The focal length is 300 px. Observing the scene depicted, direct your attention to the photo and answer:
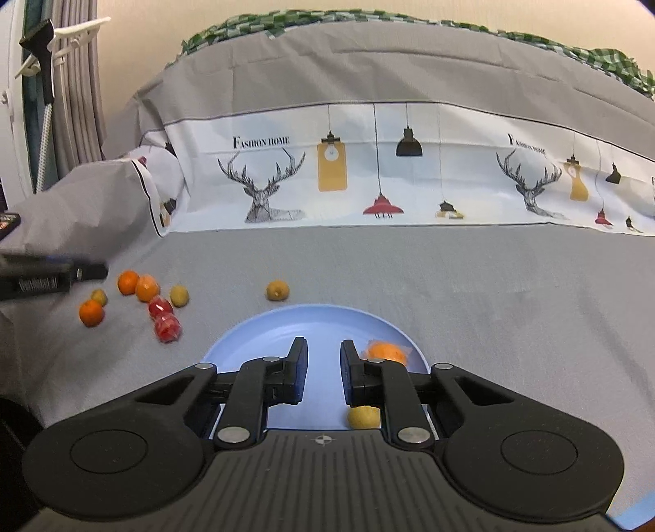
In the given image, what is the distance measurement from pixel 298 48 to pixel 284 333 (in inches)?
24.53

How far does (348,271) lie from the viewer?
16.73 inches

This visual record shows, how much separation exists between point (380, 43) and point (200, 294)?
629 millimetres

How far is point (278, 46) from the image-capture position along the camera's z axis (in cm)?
55.7

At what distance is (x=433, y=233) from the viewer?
0.517m

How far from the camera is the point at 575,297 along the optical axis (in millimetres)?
327

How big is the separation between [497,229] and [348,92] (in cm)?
41.9

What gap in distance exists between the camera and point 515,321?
0.305 meters

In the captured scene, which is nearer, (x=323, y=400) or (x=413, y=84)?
(x=323, y=400)

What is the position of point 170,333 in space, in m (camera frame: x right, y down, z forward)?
(-0.172, 0.066, 0.308)

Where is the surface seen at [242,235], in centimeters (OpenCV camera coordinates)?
(-15.0, -7.1, 54.6)

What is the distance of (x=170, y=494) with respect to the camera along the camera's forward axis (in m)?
0.037

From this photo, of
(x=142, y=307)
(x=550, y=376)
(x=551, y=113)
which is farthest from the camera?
(x=551, y=113)

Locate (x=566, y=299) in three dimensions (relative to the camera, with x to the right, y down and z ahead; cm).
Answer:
(33.4, 3.5, 32.5)

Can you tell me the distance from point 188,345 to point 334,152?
0.495 metres

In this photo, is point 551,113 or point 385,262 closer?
point 385,262

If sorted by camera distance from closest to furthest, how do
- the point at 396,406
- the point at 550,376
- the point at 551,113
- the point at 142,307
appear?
the point at 396,406 → the point at 550,376 → the point at 142,307 → the point at 551,113

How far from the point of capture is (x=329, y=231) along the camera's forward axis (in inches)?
21.36

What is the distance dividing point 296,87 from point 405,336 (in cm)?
57.9

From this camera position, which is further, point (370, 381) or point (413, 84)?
point (413, 84)

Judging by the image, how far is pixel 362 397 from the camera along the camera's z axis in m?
0.095

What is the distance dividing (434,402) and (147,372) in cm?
29.6

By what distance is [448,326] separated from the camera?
31.4 centimetres
